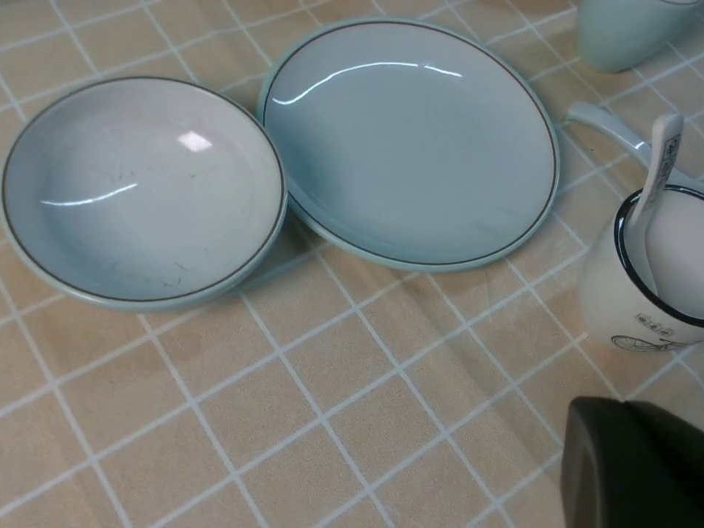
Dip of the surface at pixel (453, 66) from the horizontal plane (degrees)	25
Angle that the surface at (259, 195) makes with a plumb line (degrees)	34
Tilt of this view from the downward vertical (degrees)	30
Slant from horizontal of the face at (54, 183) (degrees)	62
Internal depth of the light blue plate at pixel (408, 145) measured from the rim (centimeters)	1.3
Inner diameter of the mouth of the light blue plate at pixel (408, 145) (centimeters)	16.5
